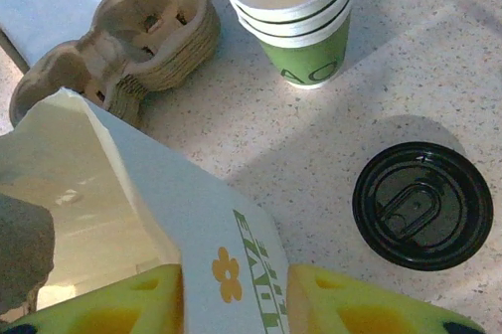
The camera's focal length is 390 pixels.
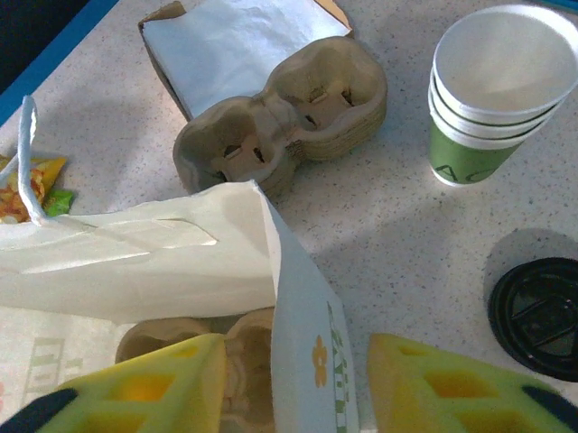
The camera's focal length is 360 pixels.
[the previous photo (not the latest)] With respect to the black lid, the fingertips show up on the left side of the frame.
